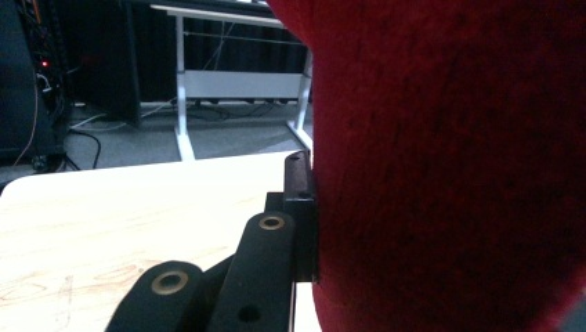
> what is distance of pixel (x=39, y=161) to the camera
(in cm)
128.3 cm.
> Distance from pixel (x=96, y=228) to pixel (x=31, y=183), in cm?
13.0 cm.
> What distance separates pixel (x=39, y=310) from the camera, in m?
0.256 m.
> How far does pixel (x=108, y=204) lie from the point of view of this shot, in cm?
37.7 cm.
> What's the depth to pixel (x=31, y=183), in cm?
38.4 cm.
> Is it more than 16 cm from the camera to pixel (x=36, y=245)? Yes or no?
Yes.
